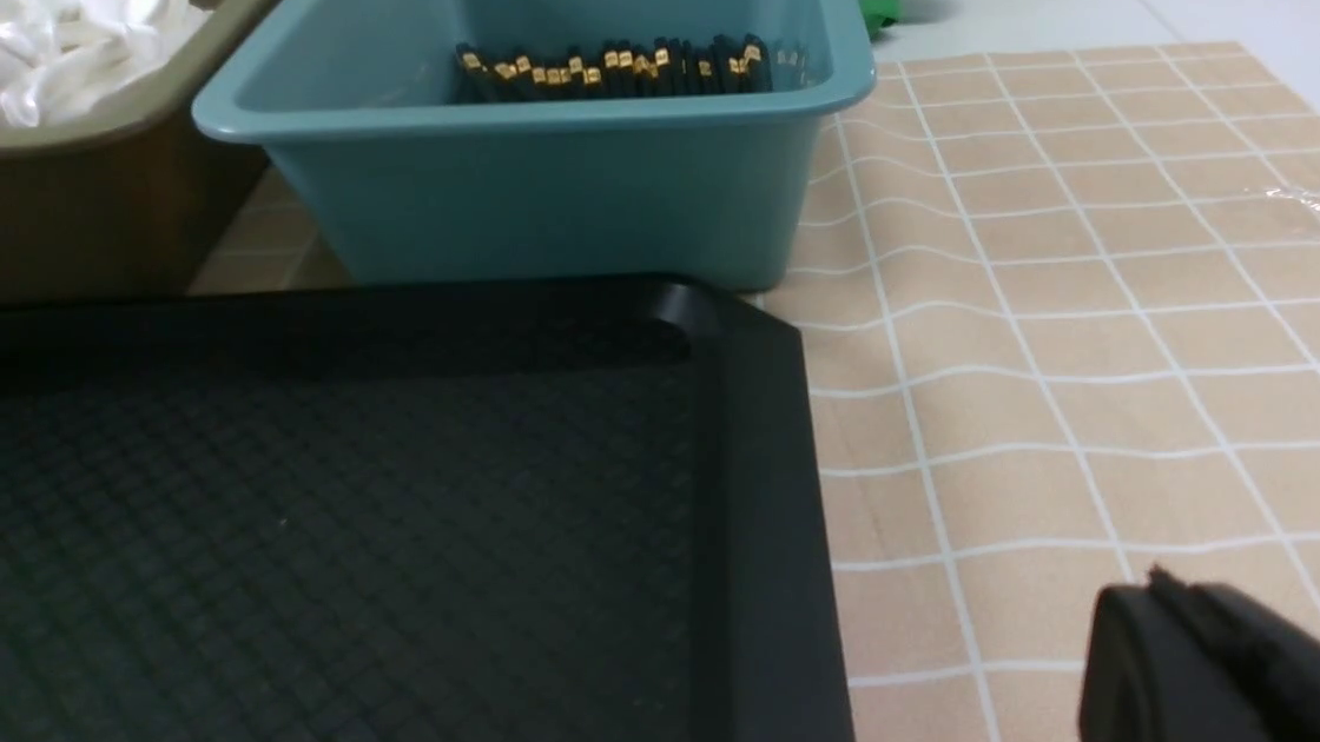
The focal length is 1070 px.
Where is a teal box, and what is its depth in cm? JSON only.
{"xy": [637, 185], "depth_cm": 37.0}
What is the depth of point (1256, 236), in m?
0.414
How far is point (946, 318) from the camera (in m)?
0.384
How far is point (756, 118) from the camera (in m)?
0.340
